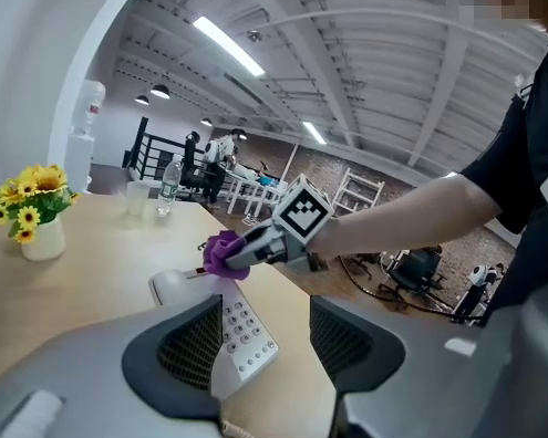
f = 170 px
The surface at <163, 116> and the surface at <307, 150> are 4.88 m apart.
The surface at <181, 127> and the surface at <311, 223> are 6.45 m apart.
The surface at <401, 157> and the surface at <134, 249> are 5.55 m apart.
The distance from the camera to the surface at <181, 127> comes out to 4.84 m.
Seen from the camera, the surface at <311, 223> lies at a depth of 0.24 m.
